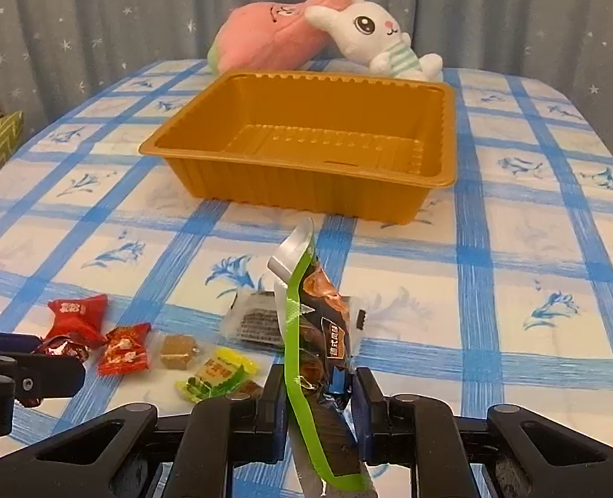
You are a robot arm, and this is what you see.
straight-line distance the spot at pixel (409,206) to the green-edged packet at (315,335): 247 millimeters
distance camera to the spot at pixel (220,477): 64 millimeters
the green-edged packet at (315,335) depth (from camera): 137 millimeters
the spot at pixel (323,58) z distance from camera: 754 millimeters
